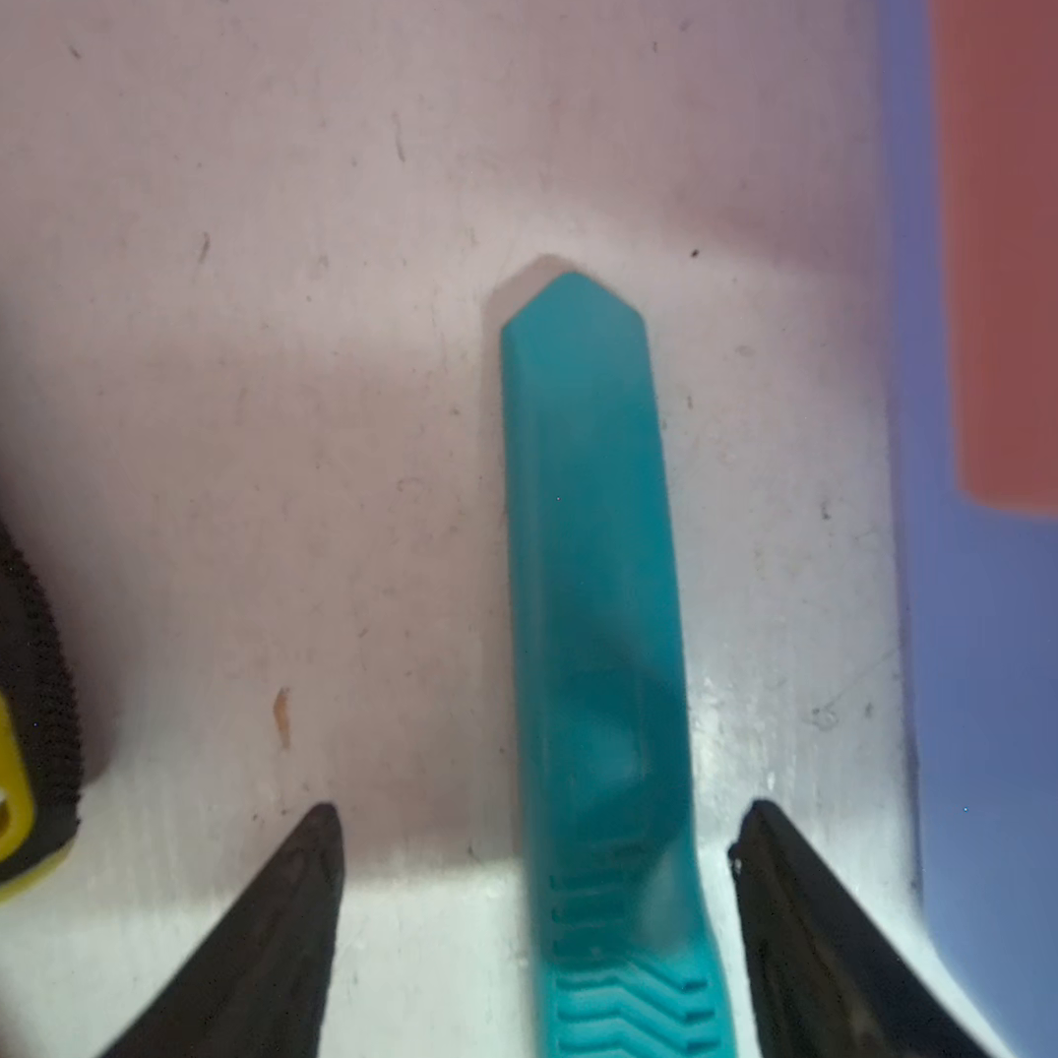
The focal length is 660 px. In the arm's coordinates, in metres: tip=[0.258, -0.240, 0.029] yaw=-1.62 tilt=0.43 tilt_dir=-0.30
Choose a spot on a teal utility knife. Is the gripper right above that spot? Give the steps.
Teal utility knife: at (630, 980)
Where the gripper would land: (524, 822)
Gap right in the image ~ 0.016 m
Gap up in the image ~ -0.023 m
Image right, in the arm's axes = (cos(yaw), sin(yaw)) = (cos(-1.62), sin(-1.62)) = (-0.049, -0.999)
Image up, in the arm's axes = (-sin(yaw), cos(yaw)) = (0.999, -0.049)
Move = gap right * image right + gap up * image up = 0.016 * (-0.049, -0.999) + (-0.023) * (0.999, -0.049) = (-0.024, -0.015) m
Target = tip + move = (0.258, -0.240) + (-0.024, -0.015) = (0.234, -0.255) m
Length of the move = sqrt((-0.024)**2 + (-0.015)**2) = 0.028 m
Lined up (within 0.02 m)? 0.028 >= 0.02, so no
